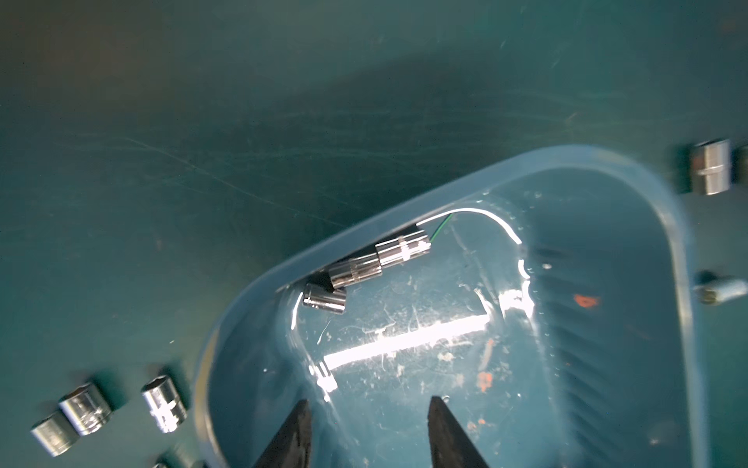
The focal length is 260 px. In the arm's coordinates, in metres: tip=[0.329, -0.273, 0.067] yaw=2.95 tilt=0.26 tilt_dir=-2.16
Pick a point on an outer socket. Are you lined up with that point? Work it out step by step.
Outer socket: pixel (401, 250)
Where the gripper would land: (362, 319)
Error right in the picture ≈ 0.019 m
Error up in the picture ≈ 0.036 m
Picture right, in the arm's axes = (cos(yaw), sin(yaw)) = (cos(2.95), sin(2.95)) = (-0.982, 0.190)
Picture up, in the arm's axes = (-sin(yaw), cos(yaw)) = (-0.190, -0.982)
Move = error right · picture right + error up · picture up = 0.019 · (-0.982, 0.190) + 0.036 · (-0.190, -0.982) = (-0.025, -0.032) m
Target = tip + move = (0.329, -0.273) + (-0.025, -0.032) = (0.304, -0.305) m
Length of the move = √((-0.025)² + (-0.032)²) = 0.041 m
Lined up (within 0.02 m)? 0.041 ≥ 0.02, so no
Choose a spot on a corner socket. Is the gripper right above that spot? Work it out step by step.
Corner socket: pixel (324, 298)
Where the gripper would land: (362, 319)
Error right in the picture ≈ -0.020 m
Error up in the picture ≈ 0.013 m
Picture right, in the arm's axes = (cos(yaw), sin(yaw)) = (cos(2.95), sin(2.95)) = (-0.982, 0.190)
Picture up, in the arm's axes = (-sin(yaw), cos(yaw)) = (-0.190, -0.982)
Move = error right · picture right + error up · picture up = -0.020 · (-0.982, 0.190) + 0.013 · (-0.190, -0.982) = (0.017, -0.017) m
Target = tip + move = (0.329, -0.273) + (0.017, -0.017) = (0.346, -0.290) m
Length of the move = √(0.017² + (-0.017)²) = 0.024 m
Lined up (within 0.02 m)? 0.024 ≥ 0.02, so no
